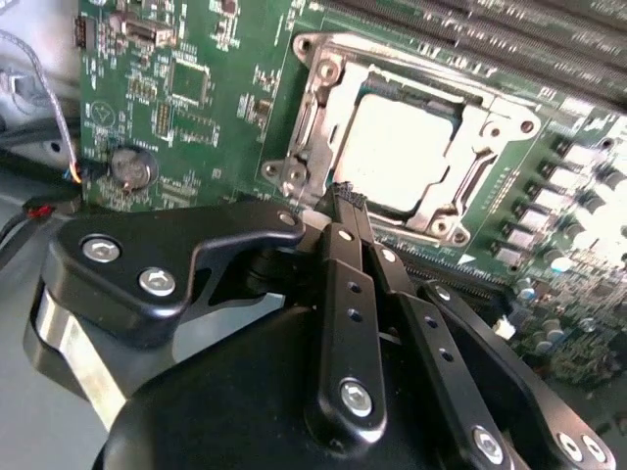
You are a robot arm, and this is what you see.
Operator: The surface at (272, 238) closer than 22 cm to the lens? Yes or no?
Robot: yes
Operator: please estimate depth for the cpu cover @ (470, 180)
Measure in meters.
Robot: 0.164 m
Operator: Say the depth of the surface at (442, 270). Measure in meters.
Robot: 0.191 m
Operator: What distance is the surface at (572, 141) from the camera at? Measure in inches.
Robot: 6.0 in
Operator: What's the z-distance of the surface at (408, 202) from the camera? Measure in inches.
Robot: 6.7 in
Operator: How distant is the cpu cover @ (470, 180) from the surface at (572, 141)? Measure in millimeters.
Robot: 41 mm
